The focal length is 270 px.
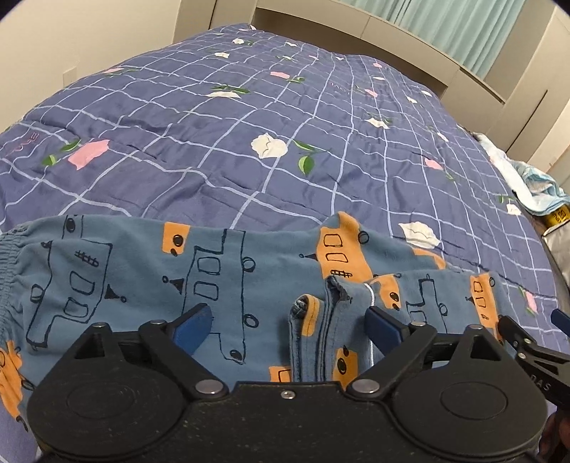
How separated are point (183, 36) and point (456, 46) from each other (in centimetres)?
211.0

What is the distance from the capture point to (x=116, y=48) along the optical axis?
91.1 cm

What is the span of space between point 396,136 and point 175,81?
1.315 ft

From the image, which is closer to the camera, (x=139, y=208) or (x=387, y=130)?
(x=139, y=208)

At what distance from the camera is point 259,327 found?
15.9cm

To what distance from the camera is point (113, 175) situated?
0.633 feet

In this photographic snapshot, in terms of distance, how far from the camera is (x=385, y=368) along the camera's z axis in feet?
0.219

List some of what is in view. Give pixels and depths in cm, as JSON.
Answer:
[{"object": "stacked leg cuffs", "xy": [327, 312], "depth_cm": 15.0}, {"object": "purple checked bedspread", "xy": [285, 116], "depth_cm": 35.0}, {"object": "blue pants", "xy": [142, 271], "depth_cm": 13.7}]

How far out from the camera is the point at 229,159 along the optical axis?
25.2 cm

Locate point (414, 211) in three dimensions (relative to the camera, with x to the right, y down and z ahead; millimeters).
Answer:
(148, -41, 287)

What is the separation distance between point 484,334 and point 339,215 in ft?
0.538

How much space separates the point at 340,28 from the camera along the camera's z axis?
1.238 metres

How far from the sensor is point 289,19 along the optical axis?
4.352ft

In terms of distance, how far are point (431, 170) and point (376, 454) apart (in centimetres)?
42.7

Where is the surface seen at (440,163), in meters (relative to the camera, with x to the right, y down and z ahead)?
(0.282, -0.154, 0.420)

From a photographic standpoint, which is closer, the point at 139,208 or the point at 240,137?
the point at 139,208

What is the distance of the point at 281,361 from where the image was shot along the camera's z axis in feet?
0.480

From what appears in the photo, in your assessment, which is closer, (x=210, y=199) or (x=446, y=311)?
(x=446, y=311)
